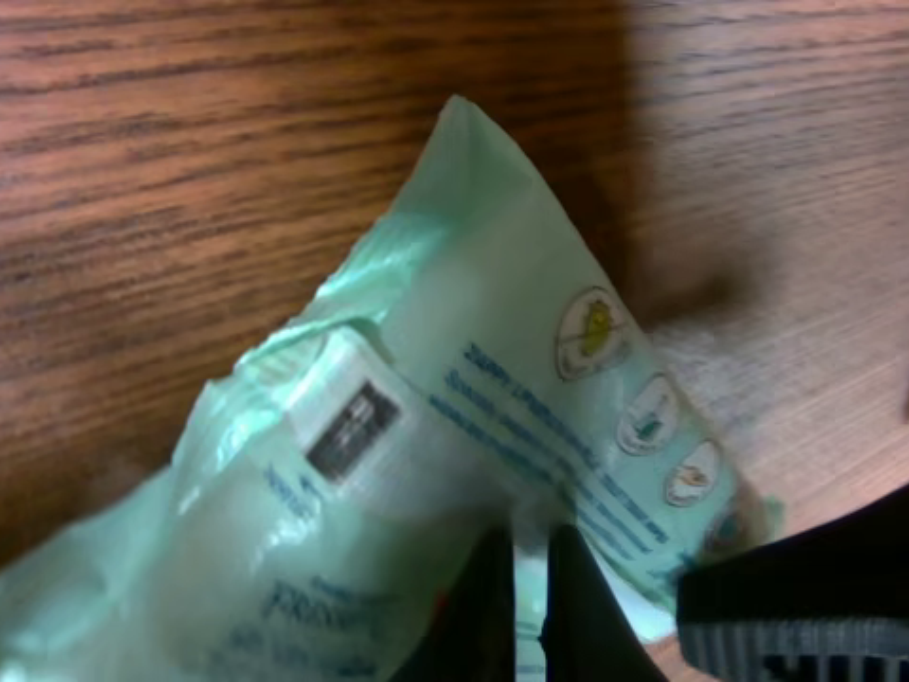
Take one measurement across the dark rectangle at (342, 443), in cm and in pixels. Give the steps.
Real size: about 1.2 cm
Edge pixels: (319, 471), (383, 397)
Size in the image = sqrt((383 - 319)^2 + (471 - 397)^2) = 98 px
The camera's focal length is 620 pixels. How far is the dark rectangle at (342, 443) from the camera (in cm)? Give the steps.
Distance from the camera = focal length * real size / size in the image = 620 * 1.2 / 98 = 7.6 cm
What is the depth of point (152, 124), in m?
0.070
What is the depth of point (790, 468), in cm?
17.6
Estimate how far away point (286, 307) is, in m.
0.086
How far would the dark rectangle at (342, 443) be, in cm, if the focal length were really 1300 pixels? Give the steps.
Distance from the camera = focal length * real size / size in the image = 1300 * 1.2 / 98 = 15.9 cm
